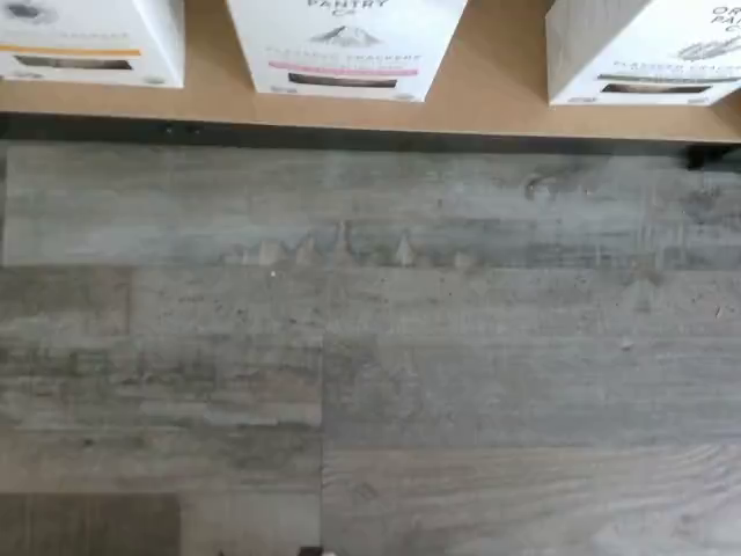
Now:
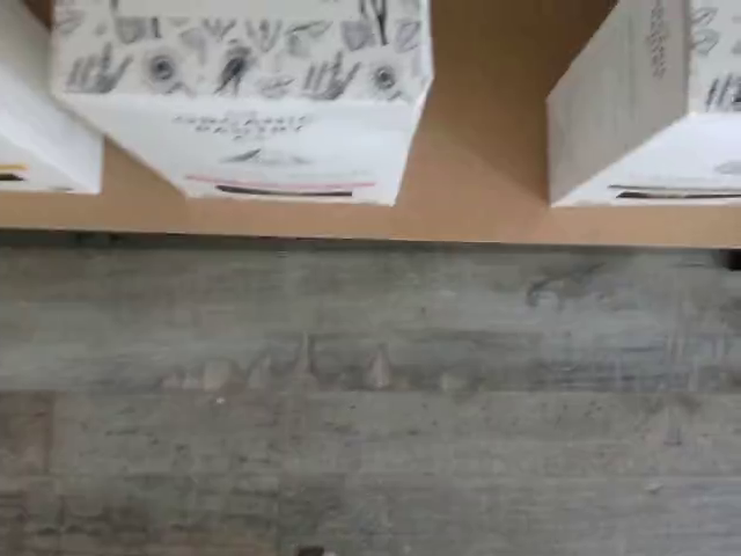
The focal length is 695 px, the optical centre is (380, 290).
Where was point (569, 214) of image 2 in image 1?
[563, 110]
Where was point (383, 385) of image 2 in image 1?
[407, 262]
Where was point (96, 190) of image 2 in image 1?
[181, 85]
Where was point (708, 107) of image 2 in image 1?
out of view
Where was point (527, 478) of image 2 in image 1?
[525, 338]
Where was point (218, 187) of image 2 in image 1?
[289, 75]
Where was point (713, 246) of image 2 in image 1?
[676, 138]
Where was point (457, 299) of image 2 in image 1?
[468, 192]
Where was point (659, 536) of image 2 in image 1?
[631, 384]
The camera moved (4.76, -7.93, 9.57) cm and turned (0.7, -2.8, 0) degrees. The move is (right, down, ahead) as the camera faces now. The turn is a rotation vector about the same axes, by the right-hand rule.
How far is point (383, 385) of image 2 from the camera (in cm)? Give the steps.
Same point in image 1: (407, 262)
Lens distortion: small
Corrected for the turn = (407, 262) rotated by (-0.7, 2.8, 0) degrees = (441, 270)
Parallax in y = 270 - 385 = -115 px
Pixels from centre = 270 - 290 = -20 px
Depth = (focal length × move down - pixels from centre × move ahead) / parallax = (695 × (-7.93) - (-20) × 9.57) / (-115) = (-5511.35 - (-191.4)) / (-115) = -5319.95 / (-115) = 46.3 cm
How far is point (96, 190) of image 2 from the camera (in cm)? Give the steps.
Same point in image 1: (181, 85)
Lens distortion: small
Corrected for the turn = (181, 85) rotated by (-0.7, 2.8, 0) degrees = (218, 97)
Parallax in x = 218 - 96 = 122 px
Pixels from centre = 218 - 380 = -162 px
Depth = (focal length × move right - pixels from centre × move ahead) / parallax = (695 × 4.76 - (-162) × 9.57) / 122 = (3308.2 - (-1550.34)) / 122 = 4858.54 / 122 = 39.8 cm
